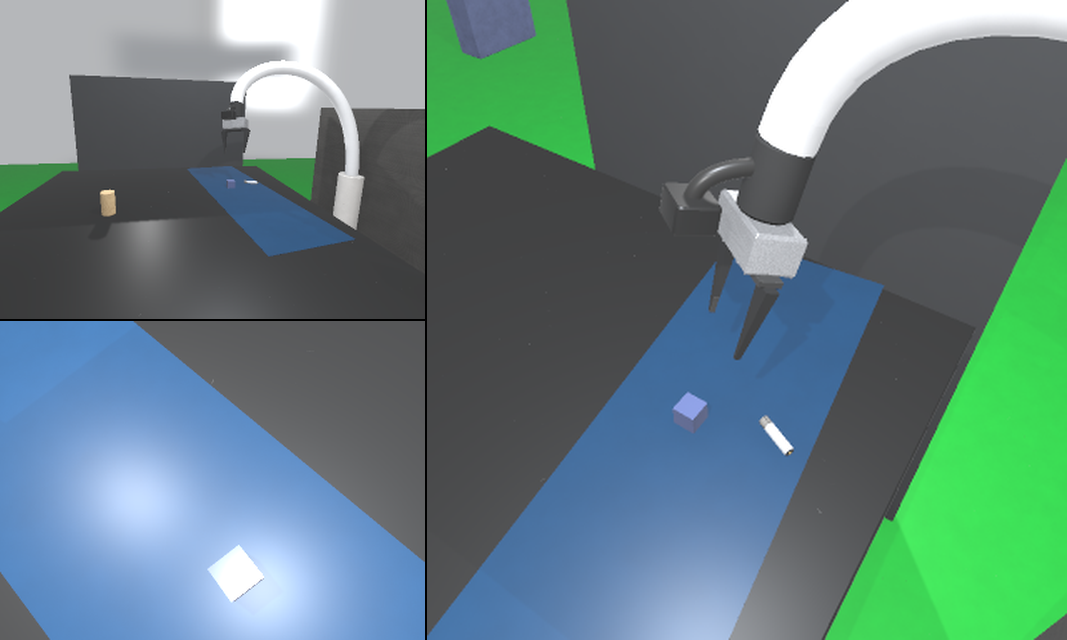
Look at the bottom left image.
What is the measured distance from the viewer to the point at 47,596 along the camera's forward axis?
9.01 inches

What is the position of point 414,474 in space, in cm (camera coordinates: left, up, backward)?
(-13.1, 0.2, -21.7)

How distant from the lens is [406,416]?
0.230 meters

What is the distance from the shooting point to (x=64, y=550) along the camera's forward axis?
0.781 ft

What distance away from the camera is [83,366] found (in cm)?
28.7

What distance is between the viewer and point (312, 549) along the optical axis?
211 millimetres

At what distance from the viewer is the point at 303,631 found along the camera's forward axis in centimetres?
19.6

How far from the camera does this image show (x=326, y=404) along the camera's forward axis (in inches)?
9.56

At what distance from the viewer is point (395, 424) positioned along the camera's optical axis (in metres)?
0.230

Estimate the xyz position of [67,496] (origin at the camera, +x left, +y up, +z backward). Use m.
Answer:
(0.107, -0.014, -0.251)

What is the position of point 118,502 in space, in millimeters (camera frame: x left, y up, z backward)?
(67, -18, -243)

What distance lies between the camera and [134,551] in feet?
0.753
